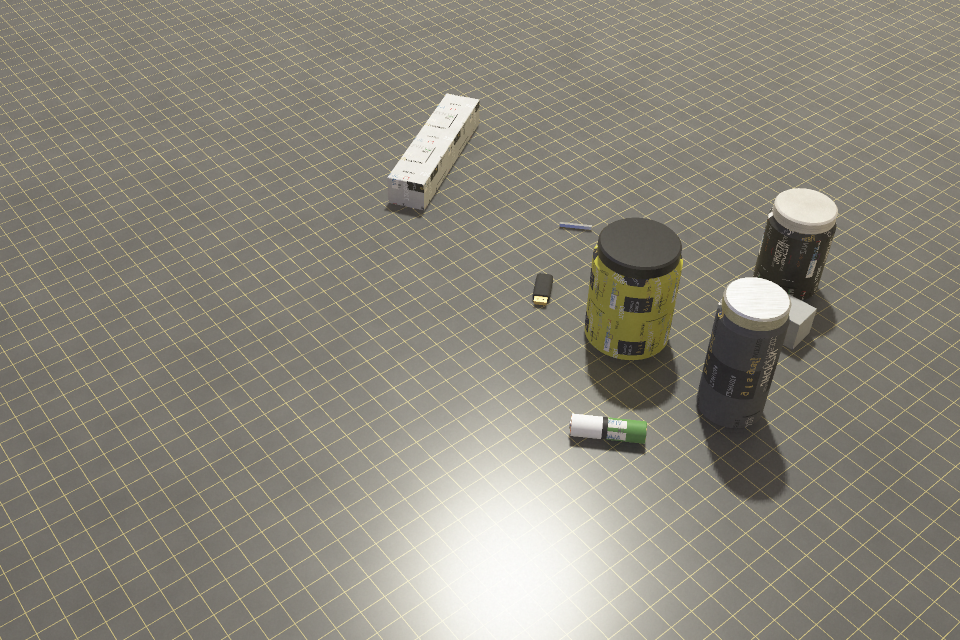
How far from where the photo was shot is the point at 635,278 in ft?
3.199

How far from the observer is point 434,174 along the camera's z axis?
123.5 cm

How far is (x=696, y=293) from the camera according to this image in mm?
1128

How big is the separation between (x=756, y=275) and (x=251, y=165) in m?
0.629

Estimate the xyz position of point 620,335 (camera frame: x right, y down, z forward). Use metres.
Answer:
(0.139, 0.015, 1.021)

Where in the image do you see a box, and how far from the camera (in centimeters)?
(433, 152), 125.5 centimeters

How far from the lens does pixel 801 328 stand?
3.450ft

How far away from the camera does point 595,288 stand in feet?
3.320

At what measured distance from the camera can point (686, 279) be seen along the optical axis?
114.5cm

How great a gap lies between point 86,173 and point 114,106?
15.8 cm

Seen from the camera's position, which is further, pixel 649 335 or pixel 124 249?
pixel 124 249

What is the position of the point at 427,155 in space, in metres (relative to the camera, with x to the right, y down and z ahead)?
(-0.064, -0.199, 1.250)

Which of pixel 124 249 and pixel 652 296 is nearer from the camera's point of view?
pixel 652 296

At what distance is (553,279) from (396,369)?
218mm

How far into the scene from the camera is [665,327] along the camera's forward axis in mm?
1030

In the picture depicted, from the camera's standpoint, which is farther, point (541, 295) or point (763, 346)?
point (541, 295)

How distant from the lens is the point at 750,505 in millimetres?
917

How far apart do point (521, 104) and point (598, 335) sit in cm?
48.9
